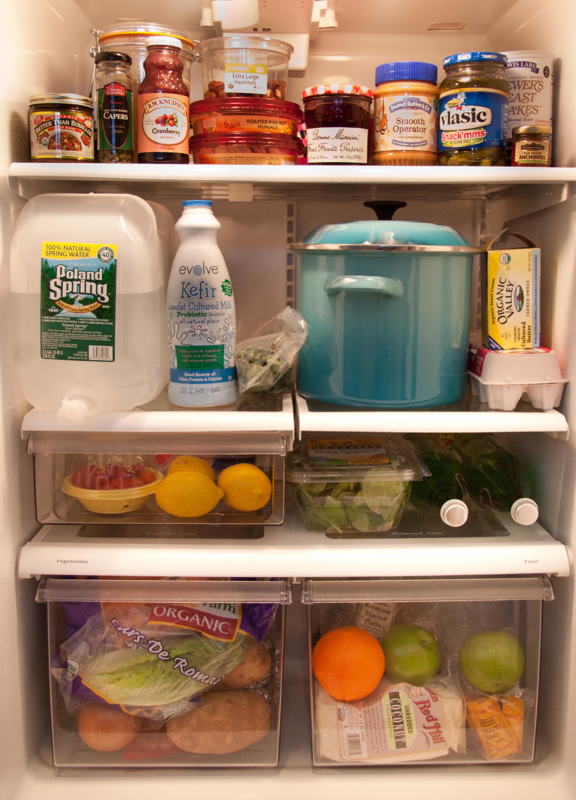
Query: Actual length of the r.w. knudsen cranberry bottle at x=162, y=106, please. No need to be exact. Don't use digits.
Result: sixteen centimetres
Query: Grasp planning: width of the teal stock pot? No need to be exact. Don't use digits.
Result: twenty-five centimetres
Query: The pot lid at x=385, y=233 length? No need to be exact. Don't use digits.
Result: twenty-three centimetres
